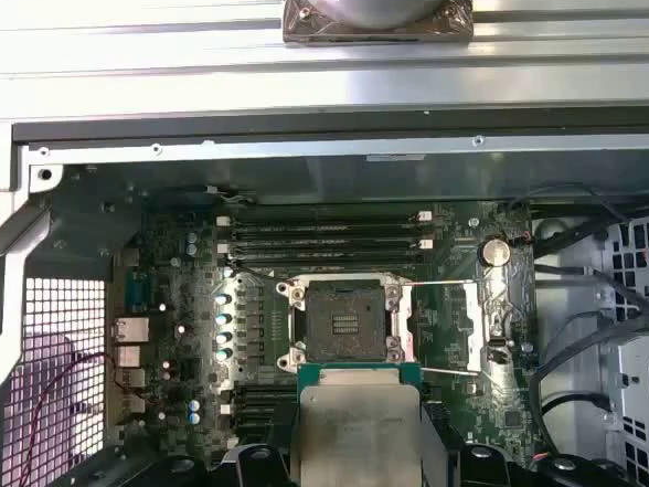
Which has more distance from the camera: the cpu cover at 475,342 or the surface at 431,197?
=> The surface at 431,197
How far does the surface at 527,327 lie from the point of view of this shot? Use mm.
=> Roughly 320 mm
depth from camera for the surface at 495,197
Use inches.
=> Roughly 12.9 in
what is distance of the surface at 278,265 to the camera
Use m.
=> Roughly 0.332 m
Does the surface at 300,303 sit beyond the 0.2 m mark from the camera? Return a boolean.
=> True
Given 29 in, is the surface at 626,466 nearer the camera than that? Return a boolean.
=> True
